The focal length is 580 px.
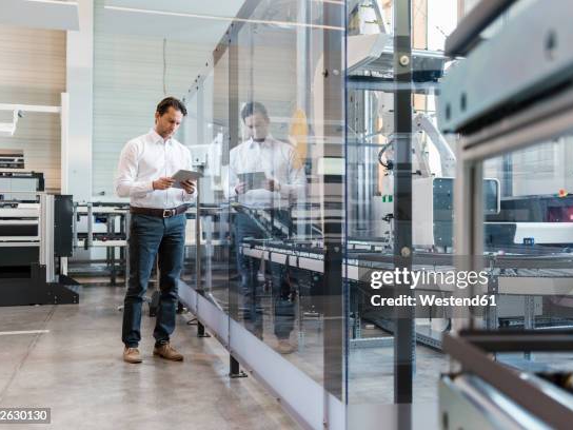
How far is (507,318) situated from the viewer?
11.0 feet

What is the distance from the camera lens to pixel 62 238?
18.0 feet

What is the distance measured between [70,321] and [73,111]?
419 centimetres

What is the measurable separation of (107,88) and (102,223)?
2.01 meters

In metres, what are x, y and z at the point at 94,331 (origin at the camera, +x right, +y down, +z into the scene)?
(-1.40, 0.85, 4.28)

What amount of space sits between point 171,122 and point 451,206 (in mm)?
1848

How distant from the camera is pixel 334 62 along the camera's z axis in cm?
170

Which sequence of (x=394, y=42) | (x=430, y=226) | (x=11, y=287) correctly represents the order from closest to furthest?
(x=394, y=42), (x=430, y=226), (x=11, y=287)

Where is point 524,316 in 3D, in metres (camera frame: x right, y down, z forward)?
(1.30, 0.56, 3.16)

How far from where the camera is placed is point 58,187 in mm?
8226

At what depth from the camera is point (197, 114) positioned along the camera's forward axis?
15.1ft

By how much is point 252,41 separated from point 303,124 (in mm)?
933

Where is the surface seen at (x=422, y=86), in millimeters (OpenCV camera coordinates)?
(464, -435, 1971)

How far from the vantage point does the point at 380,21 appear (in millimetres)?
2008

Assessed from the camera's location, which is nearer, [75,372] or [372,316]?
[372,316]

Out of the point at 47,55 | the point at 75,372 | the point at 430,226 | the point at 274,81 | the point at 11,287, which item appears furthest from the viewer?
the point at 47,55

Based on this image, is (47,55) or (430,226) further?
(47,55)

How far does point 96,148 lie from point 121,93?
878 mm

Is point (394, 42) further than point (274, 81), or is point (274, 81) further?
point (274, 81)

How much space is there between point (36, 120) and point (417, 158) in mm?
7479

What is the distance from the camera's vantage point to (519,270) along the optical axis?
8.84 feet

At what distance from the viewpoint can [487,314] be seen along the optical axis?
2.40 meters

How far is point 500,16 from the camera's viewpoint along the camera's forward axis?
601 mm
